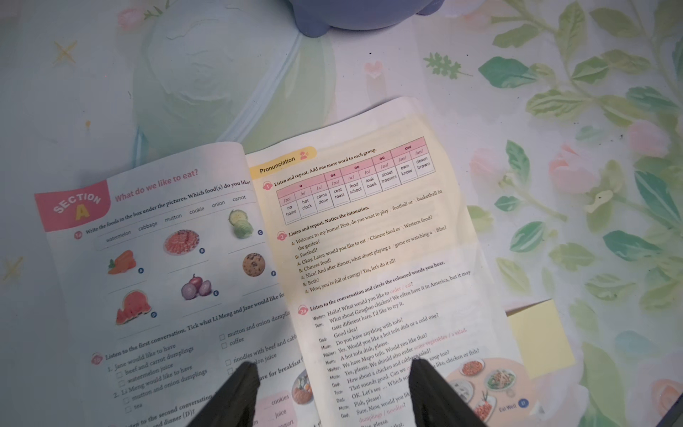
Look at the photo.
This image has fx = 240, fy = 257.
remaining TCP advance to the open book @ (370, 239)?
1. 2.1 in
2. 4.3 in
2
